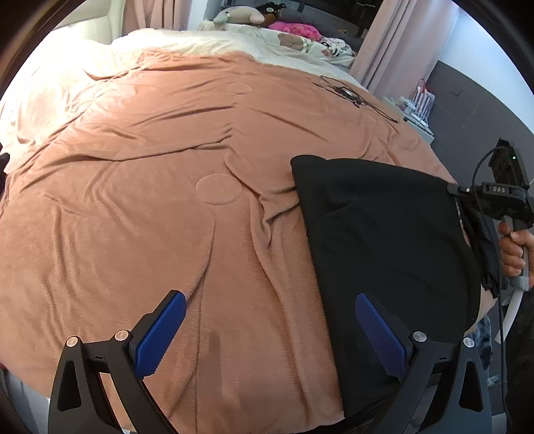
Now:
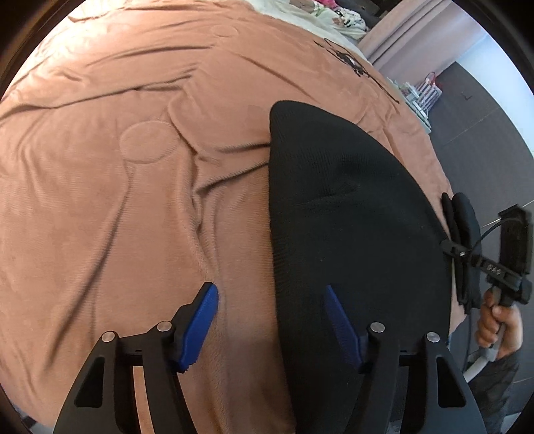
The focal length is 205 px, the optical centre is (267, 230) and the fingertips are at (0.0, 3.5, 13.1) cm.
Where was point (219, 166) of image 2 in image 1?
[276, 203]
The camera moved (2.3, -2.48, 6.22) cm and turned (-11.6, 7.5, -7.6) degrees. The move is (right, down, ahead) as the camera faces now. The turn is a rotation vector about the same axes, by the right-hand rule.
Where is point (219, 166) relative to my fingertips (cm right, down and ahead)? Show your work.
In image 1: (276, 203)
Lens distortion: too large to triangulate
Estimated depth: about 14.3 cm
Right of the camera: about -3.5 cm
Down from the camera: about -4.7 cm
Offset = (right, down, depth) - fingertips = (-3.5, -4.7, 14.3) - (0.0, 3.5, 13.1) = (-3.5, -8.2, 1.2) cm
Would the fingertips close on that exact spot? no
